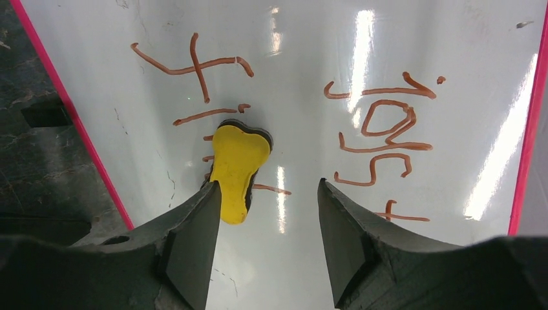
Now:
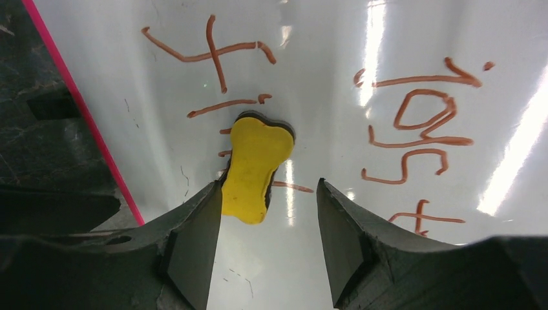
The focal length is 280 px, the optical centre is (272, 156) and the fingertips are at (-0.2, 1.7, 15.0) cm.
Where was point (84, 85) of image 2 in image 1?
[76, 95]
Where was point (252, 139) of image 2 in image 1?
[232, 145]
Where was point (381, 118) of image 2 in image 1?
[350, 126]
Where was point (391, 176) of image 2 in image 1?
[361, 178]
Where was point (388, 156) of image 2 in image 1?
[358, 160]
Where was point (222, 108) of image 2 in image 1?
[205, 116]
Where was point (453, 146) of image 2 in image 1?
[415, 151]
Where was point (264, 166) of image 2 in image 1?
[244, 170]
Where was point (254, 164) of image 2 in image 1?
[235, 167]
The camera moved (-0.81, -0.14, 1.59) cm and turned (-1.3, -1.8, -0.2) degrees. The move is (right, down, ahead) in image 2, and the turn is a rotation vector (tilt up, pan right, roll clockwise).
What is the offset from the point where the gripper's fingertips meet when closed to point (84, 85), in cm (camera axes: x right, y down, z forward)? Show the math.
Same point in image 1: (76, 95)
Lens distortion: small
With the camera's turn undone = (76, 95) rotated by (1.3, 1.8, 0.2) degrees = (88, 89)
Parallax in x = 88 - 84 = 4 px, too small to triangulate
Depth by eye ≈ 17.7 cm
Right of the camera = (x - centre x) × depth / focal length = (84 - 272) × 17.7 / 280 = -11.9 cm
Down from the camera = (y - centre y) × depth / focal length = (85 - 156) × 17.7 / 280 = -4.5 cm
Offset = (right, down, depth) - fingertips = (-11.9, -4.5, 17.7) - (-0.2, 1.7, 15.0) = (-11.7, -6.2, 2.7) cm
Is that point where the fingertips would close? no
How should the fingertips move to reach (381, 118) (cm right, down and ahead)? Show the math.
Same point in image 1: (350, 126)
Lens distortion: small
With the camera's turn undone = (350, 126) rotated by (1.3, 1.8, 0.2) degrees = (360, 120)
Parallax in x = 360 - 381 = -21 px
Pixels from centre = 360 - 272 = 88 px
Depth = (focal length × move right - pixels from centre × move ahead) / parallax = (280 × (-0.81) - 88 × 1.59) / (-21) = (-226.8 - 139.92) / (-21) = -366.72 / (-21) = 17.5 cm
Right of the camera = (x - centre x) × depth / focal length = (381 - 272) × 17.5 / 280 = 6.8 cm
Down from the camera = (y - centre y) × depth / focal length = (118 - 156) × 17.5 / 280 = -2.4 cm
Offset = (right, down, depth) - fingertips = (6.8, -2.4, 17.5) - (-0.2, 1.7, 15.0) = (7.0, -4.1, 2.5) cm
Is that point where the fingertips would close? no
